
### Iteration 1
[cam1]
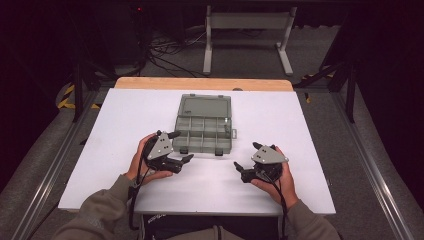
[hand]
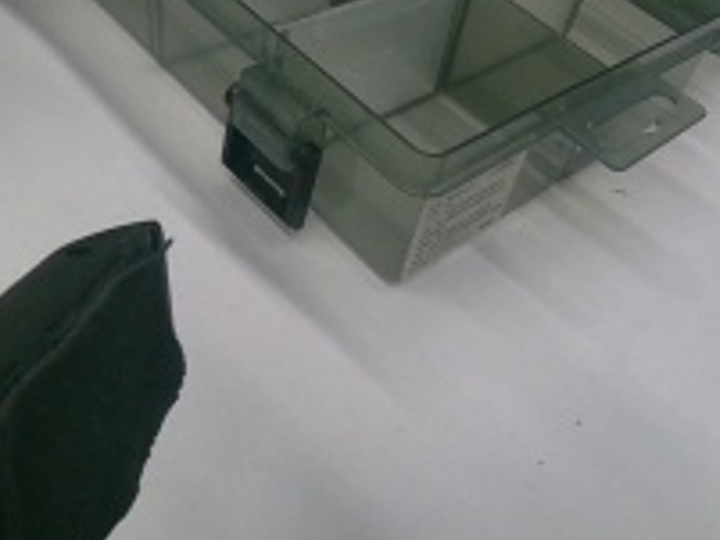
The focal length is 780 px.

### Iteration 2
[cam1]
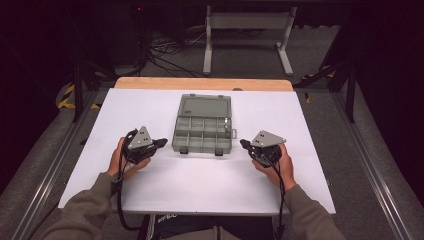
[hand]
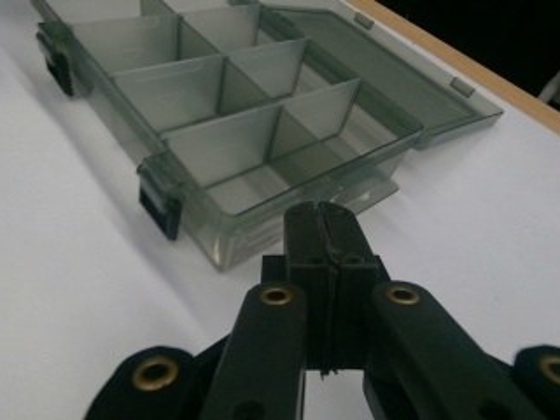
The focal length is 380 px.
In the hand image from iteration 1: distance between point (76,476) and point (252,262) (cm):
10.9
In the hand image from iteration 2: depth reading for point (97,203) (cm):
17.8
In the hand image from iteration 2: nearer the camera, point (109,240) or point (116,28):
point (109,240)
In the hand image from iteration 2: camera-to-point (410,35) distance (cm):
44.3
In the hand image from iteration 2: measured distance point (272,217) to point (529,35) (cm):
171.4
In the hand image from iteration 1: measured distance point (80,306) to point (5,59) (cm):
16.3
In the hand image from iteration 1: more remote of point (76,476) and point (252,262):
point (252,262)
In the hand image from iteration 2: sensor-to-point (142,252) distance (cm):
16.7
